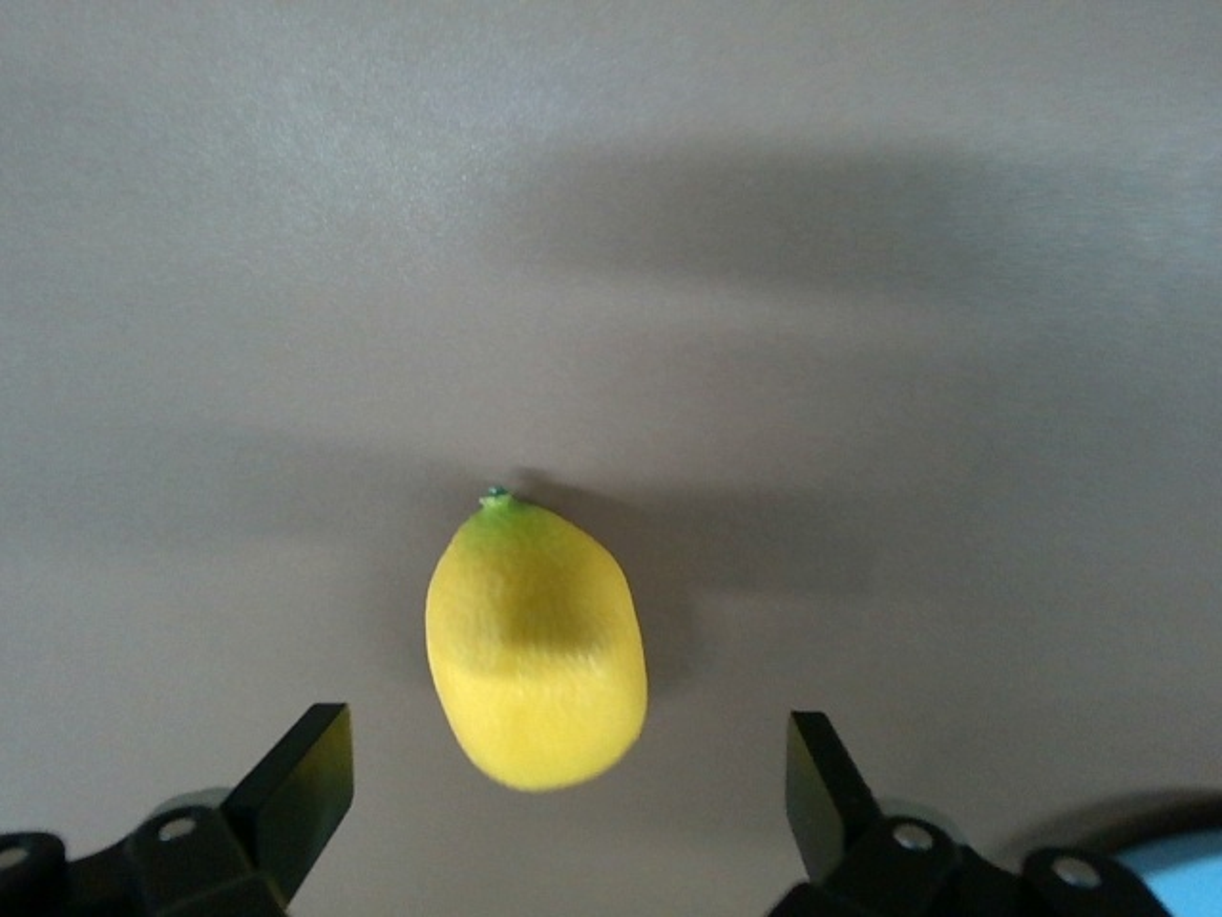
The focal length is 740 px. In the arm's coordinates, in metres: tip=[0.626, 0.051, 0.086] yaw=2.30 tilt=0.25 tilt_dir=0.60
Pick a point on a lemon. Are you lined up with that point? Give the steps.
Lemon: pixel (537, 658)
Spot straight below the gripper: (581, 657)
Error right in the image ≈ -0.011 m
Error up in the image ≈ 0.001 m
Image right, in the arm's axes = (cos(yaw), sin(yaw)) = (cos(2.30), sin(2.30)) = (-0.666, 0.746)
Image up, in the arm's axes = (-sin(yaw), cos(yaw)) = (-0.746, -0.666)
Move = error right · image right + error up · image up = -0.011 · (-0.666, 0.746) + 0.001 · (-0.746, -0.666) = (0.007, -0.009) m
Goal = tip + move = (0.626, 0.051) + (0.007, -0.009) = (0.633, 0.042) m
Distance to move = √(0.007² + (-0.009)²) = 0.011 m
Lined up (within 0.02 m)? 0.011 < 0.02, so yes
